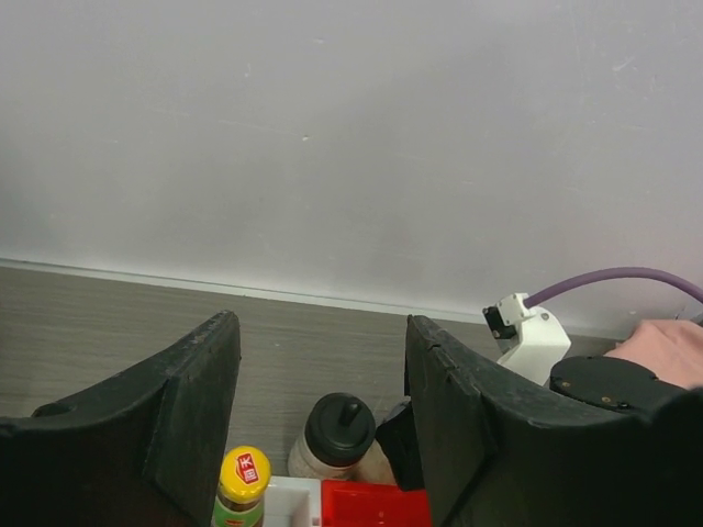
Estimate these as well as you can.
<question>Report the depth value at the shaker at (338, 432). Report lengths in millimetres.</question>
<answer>It's 416 mm away.</answer>
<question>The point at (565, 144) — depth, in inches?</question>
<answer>Depth: 20.9 in.</answer>
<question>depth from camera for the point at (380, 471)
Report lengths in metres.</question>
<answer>It's roughly 0.459 m from the lens.</answer>
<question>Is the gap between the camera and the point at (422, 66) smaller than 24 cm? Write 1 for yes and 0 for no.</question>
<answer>0</answer>
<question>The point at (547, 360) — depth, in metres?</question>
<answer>Roughly 0.350 m from the viewpoint.</answer>
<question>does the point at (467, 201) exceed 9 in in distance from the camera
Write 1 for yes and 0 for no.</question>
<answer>1</answer>
